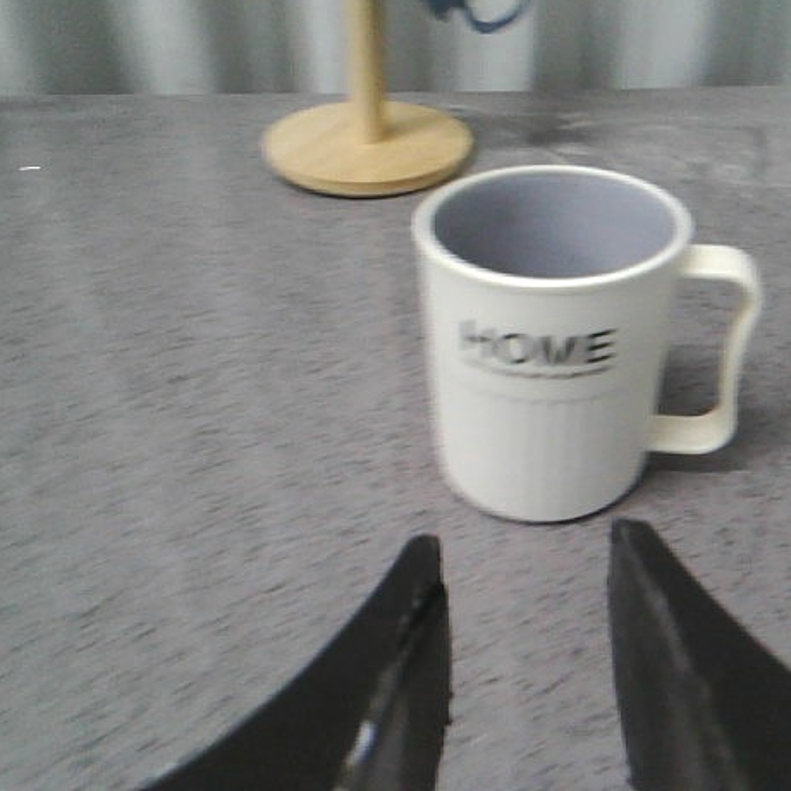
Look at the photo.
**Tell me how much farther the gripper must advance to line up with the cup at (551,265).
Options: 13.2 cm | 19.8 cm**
19.8 cm

